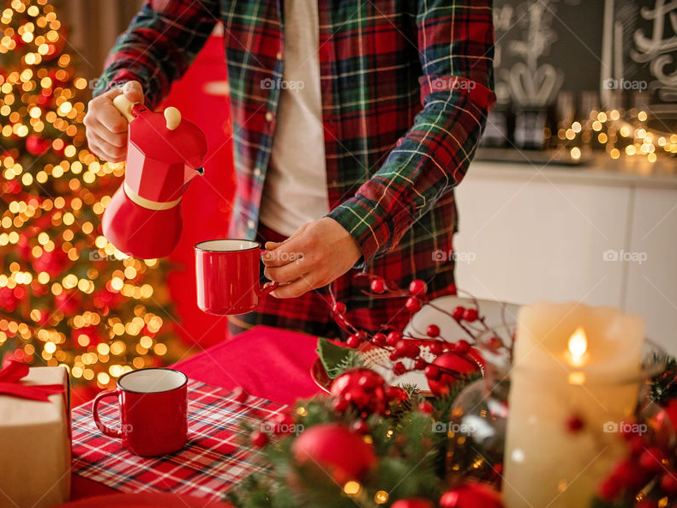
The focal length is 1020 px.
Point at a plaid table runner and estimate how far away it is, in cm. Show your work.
Pixel: (182, 467)
Edge pixels: (73, 460), (287, 410)
Apparent span = √((287 - 73)² + (460 - 410)²) = 220 px
Actual span ≈ 26.1 cm
Depth = focal length · actual span / apparent span = 1020 · 26.1 / 220 = 121.0 cm
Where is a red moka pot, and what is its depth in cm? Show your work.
Pixel: (153, 181)
Edge pixels: (138, 257), (169, 107)
Apparent span = √((169 - 138)² + (257 - 107)²) = 153 px
Actual span ≈ 19.0 cm
Depth = focal length · actual span / apparent span = 1020 · 19.0 / 153 = 126.7 cm
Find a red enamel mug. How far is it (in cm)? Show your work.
Pixel: (148, 411)
Edge pixels: (142, 456), (154, 368)
Apparent span = √((154 - 142)² + (456 - 368)²) = 89 px
Actual span ≈ 10.4 cm
Depth = focal length · actual span / apparent span = 1020 · 10.4 / 89 = 119.2 cm
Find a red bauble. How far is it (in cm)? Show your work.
Pixel: (334, 451)
Edge pixels: (296, 439), (375, 462)
Apparent span = √((375 - 296)² + (462 - 439)²) = 82 px
Actual span ≈ 7.1 cm
Depth = focal length · actual span / apparent span = 1020 · 7.1 / 82 = 88.3 cm
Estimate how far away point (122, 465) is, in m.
1.19
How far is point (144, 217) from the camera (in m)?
1.31
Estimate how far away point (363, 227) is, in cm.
140.0
